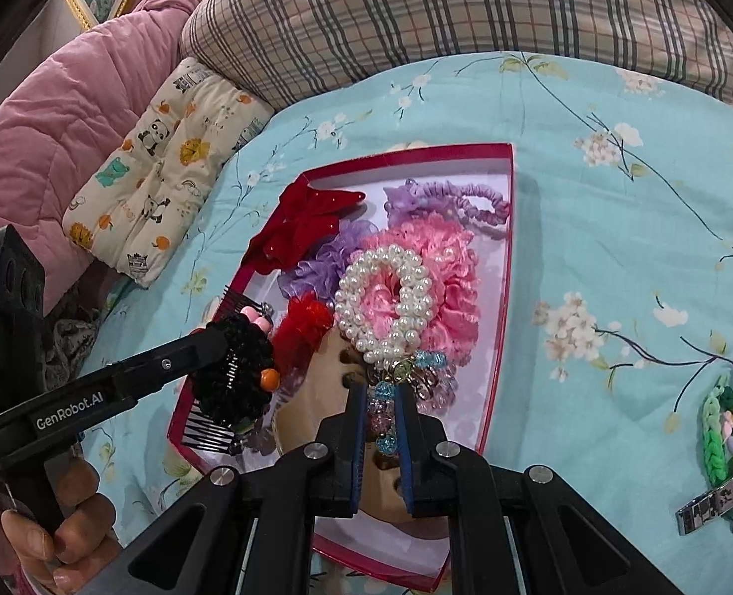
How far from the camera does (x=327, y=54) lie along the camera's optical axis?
14.32 inches

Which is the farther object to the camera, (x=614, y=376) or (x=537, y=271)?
(x=537, y=271)

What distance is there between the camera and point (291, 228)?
0.744ft

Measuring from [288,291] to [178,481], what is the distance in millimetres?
176

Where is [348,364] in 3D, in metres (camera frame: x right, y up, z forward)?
(-0.009, -0.035, 0.158)

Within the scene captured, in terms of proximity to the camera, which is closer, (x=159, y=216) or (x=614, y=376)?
(x=614, y=376)

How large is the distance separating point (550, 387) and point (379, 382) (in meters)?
0.089

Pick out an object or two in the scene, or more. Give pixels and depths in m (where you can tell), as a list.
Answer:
- cartoon pillow (167, 169): 0.459 m
- pearl ring (385, 298)
- red-rimmed white box (505, 248)
- plaid bolster (446, 21)
- turquoise floral sheet (620, 219): 0.159 m
- pink scrunchie (446, 279): 0.152 m

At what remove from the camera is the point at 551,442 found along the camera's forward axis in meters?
0.117

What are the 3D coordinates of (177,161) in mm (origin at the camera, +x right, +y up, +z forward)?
(-360, 262, 464)

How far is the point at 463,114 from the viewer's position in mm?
259

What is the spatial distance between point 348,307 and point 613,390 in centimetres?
15.0

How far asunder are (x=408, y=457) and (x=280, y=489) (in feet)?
0.118

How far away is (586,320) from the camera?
0.141m

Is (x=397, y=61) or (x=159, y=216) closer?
(x=397, y=61)

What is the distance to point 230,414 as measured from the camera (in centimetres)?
15.2

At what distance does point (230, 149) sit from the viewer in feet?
1.600

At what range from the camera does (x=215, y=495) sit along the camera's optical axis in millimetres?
57
